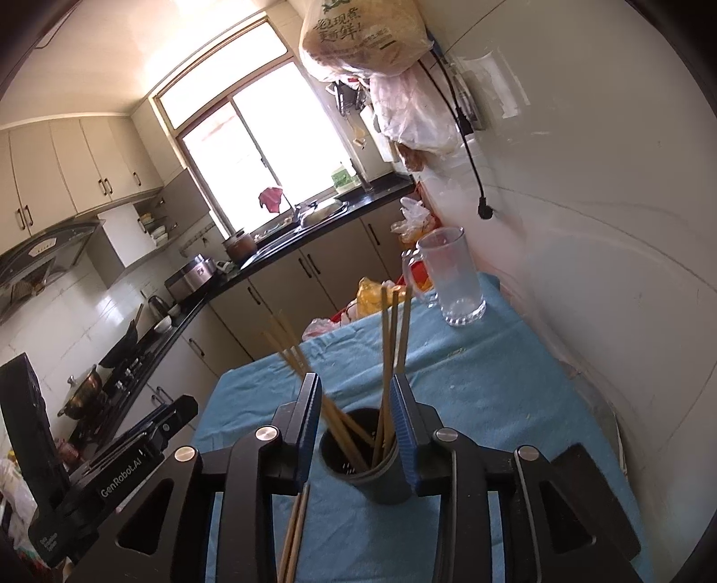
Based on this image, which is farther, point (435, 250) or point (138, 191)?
point (138, 191)

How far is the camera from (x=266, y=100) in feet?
4.979

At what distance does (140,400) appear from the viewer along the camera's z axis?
883mm

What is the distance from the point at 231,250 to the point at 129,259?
748mm

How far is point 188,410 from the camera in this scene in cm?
16.9

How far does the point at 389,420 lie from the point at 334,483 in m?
0.158

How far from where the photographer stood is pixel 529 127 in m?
0.268

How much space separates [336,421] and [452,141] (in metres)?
0.565

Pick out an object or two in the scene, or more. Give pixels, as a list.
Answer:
- dark holder (363, 467)

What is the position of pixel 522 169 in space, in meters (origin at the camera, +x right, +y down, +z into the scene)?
(0.283, -0.235, 0.352)

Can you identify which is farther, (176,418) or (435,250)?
(435,250)

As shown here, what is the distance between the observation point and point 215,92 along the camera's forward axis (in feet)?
4.690

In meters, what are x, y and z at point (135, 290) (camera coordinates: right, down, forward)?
(-1.612, -0.147, 1.560)

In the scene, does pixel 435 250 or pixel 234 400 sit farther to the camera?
pixel 234 400

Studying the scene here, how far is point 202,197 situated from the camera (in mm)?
1769

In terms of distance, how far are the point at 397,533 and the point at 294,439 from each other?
250 mm

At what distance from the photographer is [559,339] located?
1.510 ft

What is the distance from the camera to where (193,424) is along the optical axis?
1.116m
